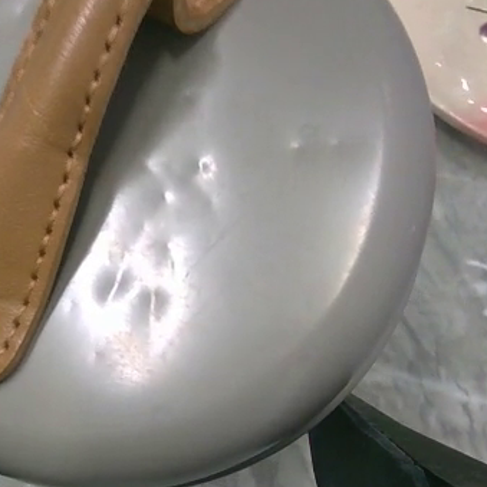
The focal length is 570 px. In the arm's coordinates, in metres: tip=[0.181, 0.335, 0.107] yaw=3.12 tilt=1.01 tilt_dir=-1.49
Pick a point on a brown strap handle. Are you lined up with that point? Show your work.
Brown strap handle: pixel (10, 207)
Going straight down, the gripper lands at: (152, 390)
Error right in the image: about -0.006 m
Error up in the image: about 0.025 m
Image right, in the arm's axes = (cos(yaw), sin(yaw)) = (cos(3.12), sin(3.12)) = (-1.000, 0.022)
Image up, in the arm's axes = (-sin(yaw), cos(yaw)) = (-0.022, -1.000)
Move = error right * image right + error up * image up = -0.006 * (-1.000, 0.022) + 0.025 * (-0.022, -1.000) = (0.005, -0.025) m
Target = tip + move = (0.181, 0.335) + (0.005, -0.025) = (0.186, 0.310) m
Length of the move = sqrt(0.005^2 + (-0.025)^2) = 0.025 m
Lined up (within 0.02 m)? 0.025 >= 0.02, so no
